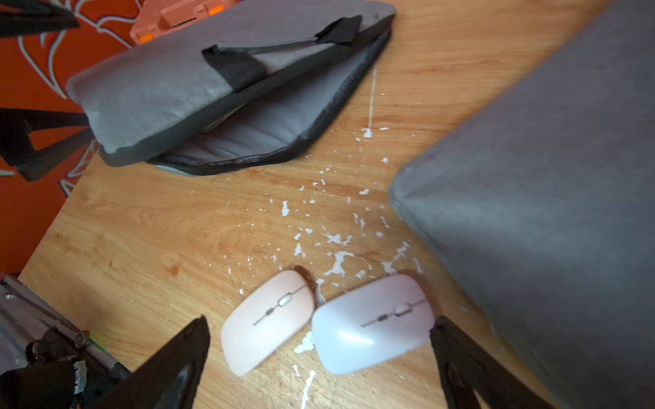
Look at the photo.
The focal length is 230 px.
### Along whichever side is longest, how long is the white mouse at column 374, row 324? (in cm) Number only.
10.9

